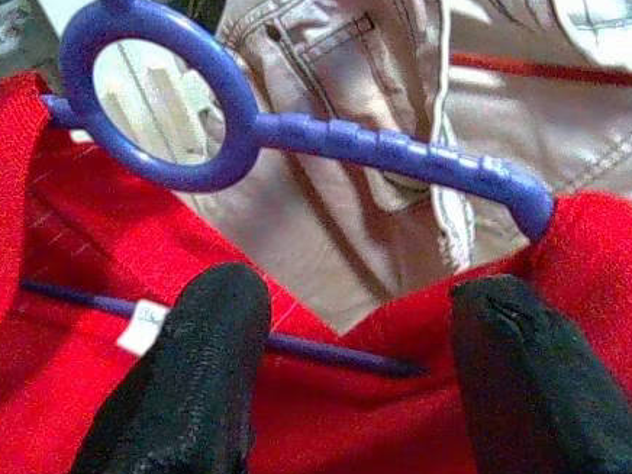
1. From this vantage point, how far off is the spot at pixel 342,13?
13.1 inches
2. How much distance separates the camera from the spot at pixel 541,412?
2.6 inches
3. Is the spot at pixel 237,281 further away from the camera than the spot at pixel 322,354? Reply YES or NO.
NO
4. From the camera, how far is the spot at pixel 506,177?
5.0 inches
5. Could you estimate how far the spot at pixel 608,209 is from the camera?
4.8 inches
